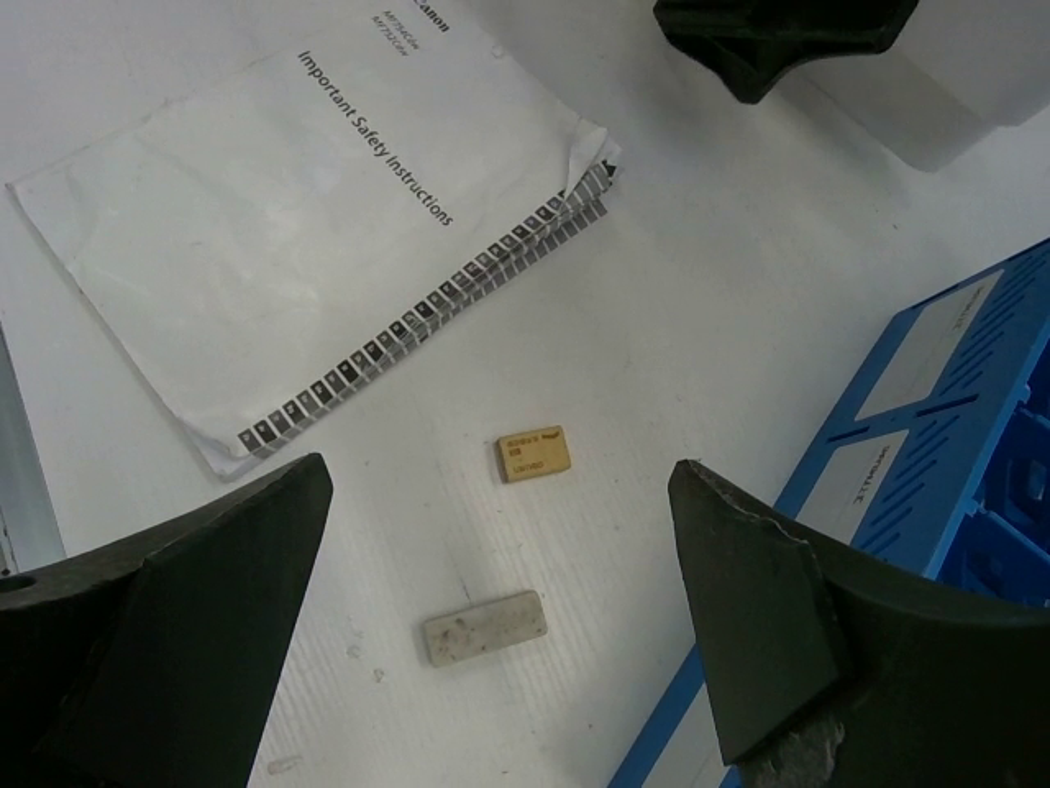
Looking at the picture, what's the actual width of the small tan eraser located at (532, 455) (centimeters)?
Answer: approx. 2.2 centimeters
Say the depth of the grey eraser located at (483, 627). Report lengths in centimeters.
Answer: approx. 29.1 centimeters
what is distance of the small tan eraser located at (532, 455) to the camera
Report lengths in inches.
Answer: approx. 12.3 inches
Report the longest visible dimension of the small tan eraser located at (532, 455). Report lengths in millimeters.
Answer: approx. 34 millimeters
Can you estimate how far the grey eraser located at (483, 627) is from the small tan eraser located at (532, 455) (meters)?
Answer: approx. 0.083 meters
